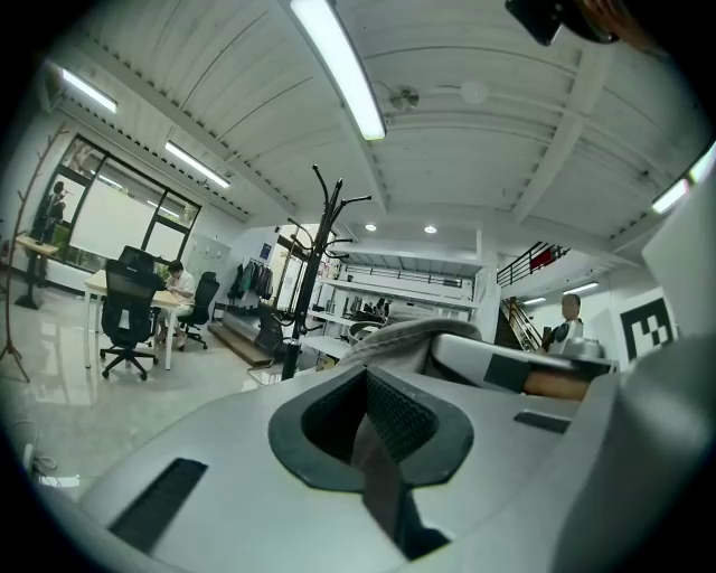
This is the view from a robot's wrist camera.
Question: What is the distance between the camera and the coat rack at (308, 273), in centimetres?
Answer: Looks like 63.7 cm.

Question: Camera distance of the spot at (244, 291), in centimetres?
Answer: Close to 370.1 cm.

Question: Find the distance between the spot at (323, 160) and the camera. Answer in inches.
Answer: Depth: 69.8 in.

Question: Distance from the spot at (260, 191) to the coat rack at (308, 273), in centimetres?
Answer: Around 268.4 cm, point to point.

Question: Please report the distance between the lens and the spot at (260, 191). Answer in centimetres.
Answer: 233.1 cm from the camera.

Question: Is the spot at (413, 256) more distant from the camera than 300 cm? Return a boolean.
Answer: false

